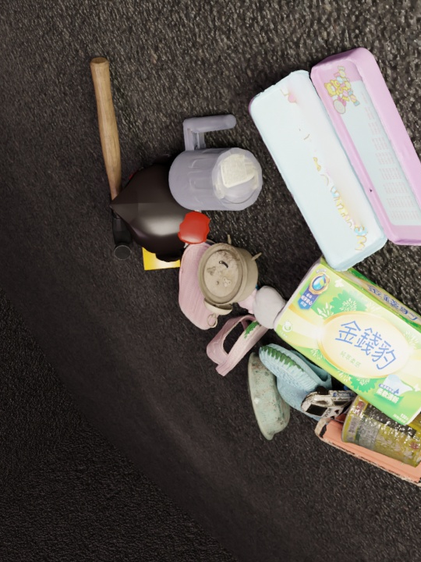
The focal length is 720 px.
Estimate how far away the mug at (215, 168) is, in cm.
93.2
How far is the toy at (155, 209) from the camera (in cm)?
109.5
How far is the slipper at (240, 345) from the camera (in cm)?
125.6
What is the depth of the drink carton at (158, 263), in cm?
123.6
